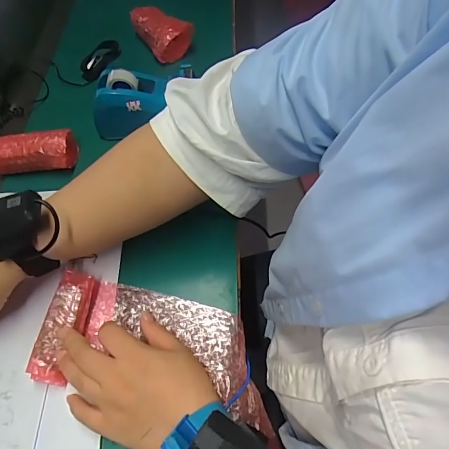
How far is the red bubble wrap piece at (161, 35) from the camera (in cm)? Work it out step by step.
Endpoints: (130, 15), (191, 43)
Actual size: about 10.7 cm
Apparent size = sqrt((191 - 130)^2 + (43 - 15)^2) = 67 px
Focal length: about 360 px
Depth = focal length * actual size / apparent size = 360 * 10.7 / 67 = 57.5 cm
